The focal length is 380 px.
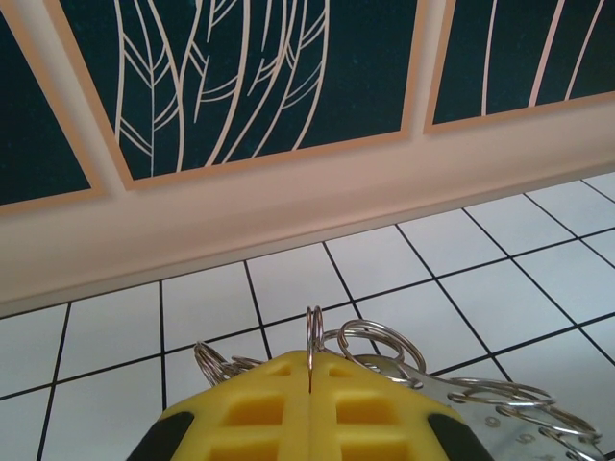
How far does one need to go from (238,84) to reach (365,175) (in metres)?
0.194

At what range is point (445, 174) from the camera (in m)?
0.519

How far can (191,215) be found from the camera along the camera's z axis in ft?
1.460

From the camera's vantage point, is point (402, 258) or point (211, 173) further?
point (402, 258)

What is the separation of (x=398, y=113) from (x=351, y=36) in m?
0.109

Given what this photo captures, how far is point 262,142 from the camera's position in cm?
41.4

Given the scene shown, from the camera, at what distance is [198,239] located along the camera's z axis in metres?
0.470

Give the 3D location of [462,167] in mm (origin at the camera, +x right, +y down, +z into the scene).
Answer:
(216, -90, 521)

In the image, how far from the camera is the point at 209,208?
447 millimetres

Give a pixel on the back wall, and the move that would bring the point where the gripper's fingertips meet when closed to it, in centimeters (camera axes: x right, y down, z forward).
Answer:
(287,202), offset (-2.4, -7.2, 37.9)

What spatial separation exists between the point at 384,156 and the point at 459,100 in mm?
109

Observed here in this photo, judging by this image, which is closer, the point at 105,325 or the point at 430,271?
the point at 105,325

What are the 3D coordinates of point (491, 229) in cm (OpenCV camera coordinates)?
(23.8, -0.5, 48.5)

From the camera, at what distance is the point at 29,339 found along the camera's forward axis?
1.282 ft

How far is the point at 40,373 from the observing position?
0.362m

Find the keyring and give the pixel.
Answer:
[369,340]

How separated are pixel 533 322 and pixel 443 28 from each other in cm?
31.6

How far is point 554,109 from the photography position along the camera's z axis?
0.505m

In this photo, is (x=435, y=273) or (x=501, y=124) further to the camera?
(x=501, y=124)
